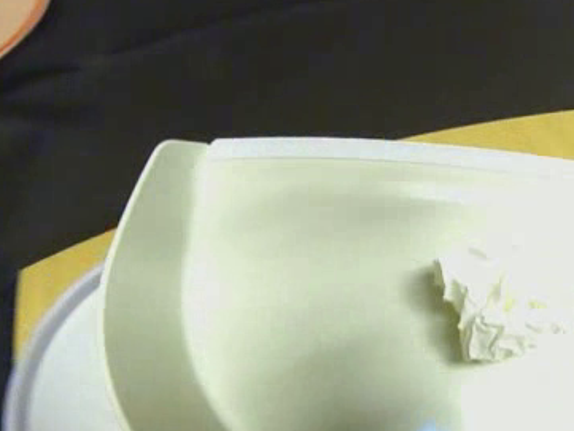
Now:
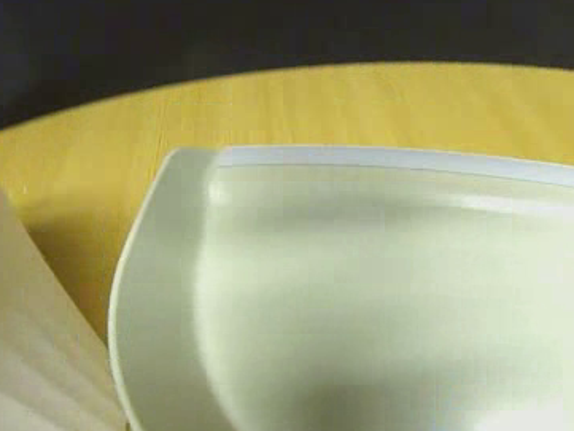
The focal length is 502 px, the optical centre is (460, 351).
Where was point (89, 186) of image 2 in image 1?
hidden
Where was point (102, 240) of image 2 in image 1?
hidden
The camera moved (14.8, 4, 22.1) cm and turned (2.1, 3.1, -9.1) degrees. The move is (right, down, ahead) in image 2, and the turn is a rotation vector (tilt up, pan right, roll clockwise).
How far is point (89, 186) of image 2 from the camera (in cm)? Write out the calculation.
In image 1: hidden, so can't triangulate
Depth ~ 30.5 cm
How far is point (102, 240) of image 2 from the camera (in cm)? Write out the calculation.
In image 1: hidden, so can't triangulate
Depth ~ 29.4 cm
